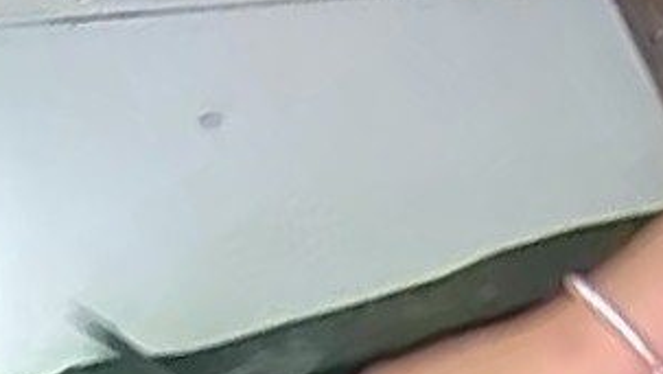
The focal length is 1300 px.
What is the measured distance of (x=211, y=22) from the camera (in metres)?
0.76

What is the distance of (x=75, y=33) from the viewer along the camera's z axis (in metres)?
0.76

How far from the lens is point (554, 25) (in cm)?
79.4

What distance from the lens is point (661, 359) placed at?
37.1 cm

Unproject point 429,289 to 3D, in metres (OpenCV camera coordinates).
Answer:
(0.044, 0.046, 0.594)

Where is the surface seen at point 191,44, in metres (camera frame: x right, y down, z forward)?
(-0.082, -0.084, 0.758)

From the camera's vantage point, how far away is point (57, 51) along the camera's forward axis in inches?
29.73

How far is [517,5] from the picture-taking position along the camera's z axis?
2.598 ft

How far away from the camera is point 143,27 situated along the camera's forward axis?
755 millimetres

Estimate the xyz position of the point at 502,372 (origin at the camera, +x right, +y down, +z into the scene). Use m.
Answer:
(0.048, 0.053, 0.382)

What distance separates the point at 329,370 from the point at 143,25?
0.31m

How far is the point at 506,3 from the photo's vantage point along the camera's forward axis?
2.601 ft

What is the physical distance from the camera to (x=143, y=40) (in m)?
0.75
